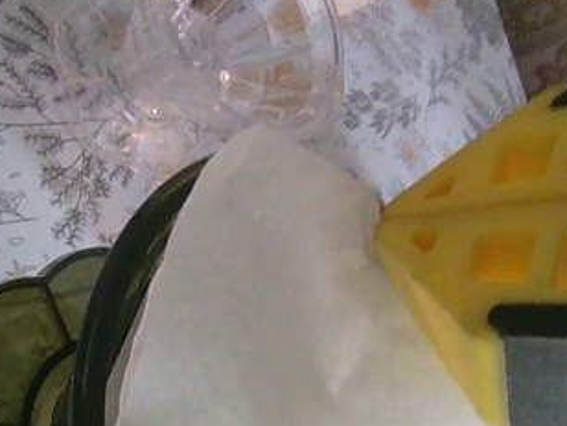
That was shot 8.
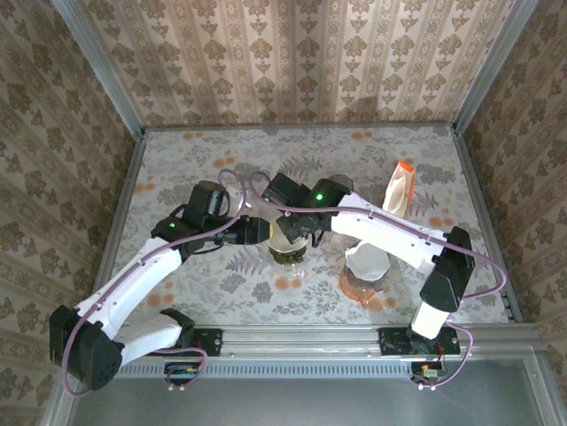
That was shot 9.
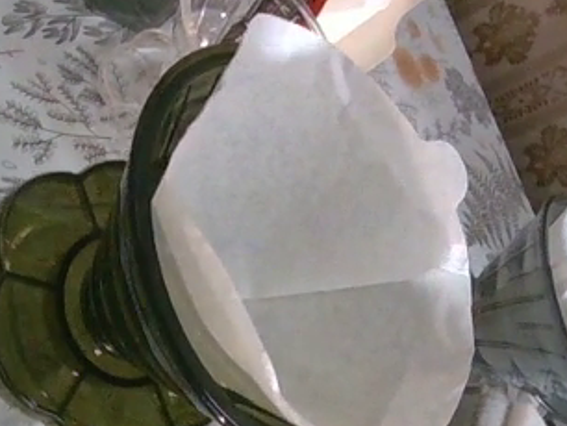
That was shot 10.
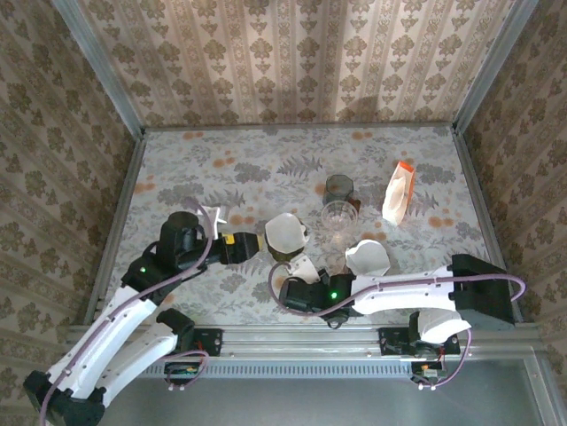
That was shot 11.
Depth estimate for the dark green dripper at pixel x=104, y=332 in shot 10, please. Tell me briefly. The camera is 20.4cm from the dark green dripper at pixel x=104, y=332 in shot 10.
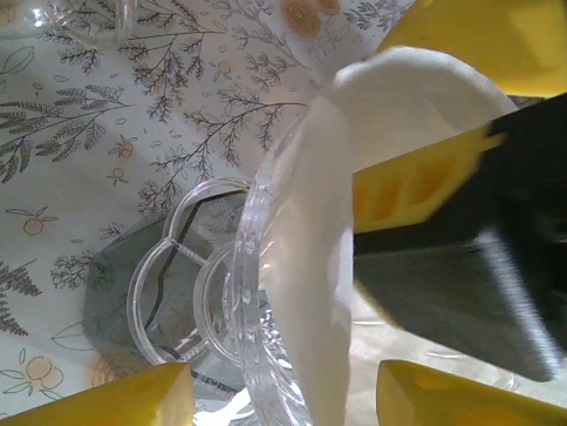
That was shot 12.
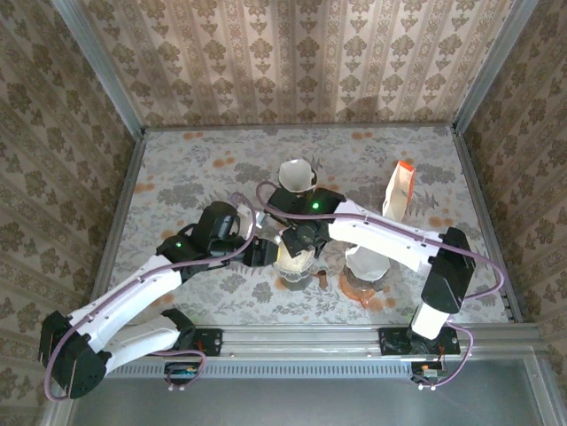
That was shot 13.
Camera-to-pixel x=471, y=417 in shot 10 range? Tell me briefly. It's about 19.1cm away.
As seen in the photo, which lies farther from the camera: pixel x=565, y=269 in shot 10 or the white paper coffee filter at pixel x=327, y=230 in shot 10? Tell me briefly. My answer is pixel x=565, y=269 in shot 10.
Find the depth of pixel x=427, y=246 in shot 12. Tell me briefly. Around 7.5cm.
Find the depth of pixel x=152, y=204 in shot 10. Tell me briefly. About 13.4cm from the camera.
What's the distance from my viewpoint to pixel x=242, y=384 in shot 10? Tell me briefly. Around 13.8cm.
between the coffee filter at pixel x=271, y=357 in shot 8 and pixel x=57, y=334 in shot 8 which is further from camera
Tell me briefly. Pixel x=57, y=334 in shot 8 is the more distant one.
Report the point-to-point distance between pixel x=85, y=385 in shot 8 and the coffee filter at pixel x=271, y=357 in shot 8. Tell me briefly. Estimated: 2.9cm.
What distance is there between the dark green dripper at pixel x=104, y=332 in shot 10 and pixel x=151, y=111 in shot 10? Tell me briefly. That's roughly 7.7cm.
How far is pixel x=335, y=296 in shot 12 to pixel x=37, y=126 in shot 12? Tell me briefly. Close to 20.7cm.
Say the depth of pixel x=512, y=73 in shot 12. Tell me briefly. That's 13.9cm.
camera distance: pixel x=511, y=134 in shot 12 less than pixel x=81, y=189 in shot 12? Yes
